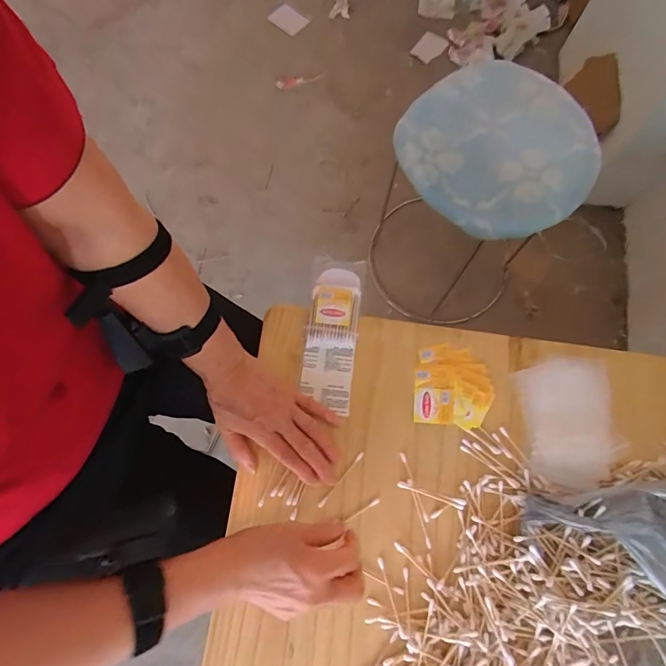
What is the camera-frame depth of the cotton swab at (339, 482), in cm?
45.4
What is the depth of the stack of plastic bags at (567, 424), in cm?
46.0
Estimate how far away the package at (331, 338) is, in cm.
49.6
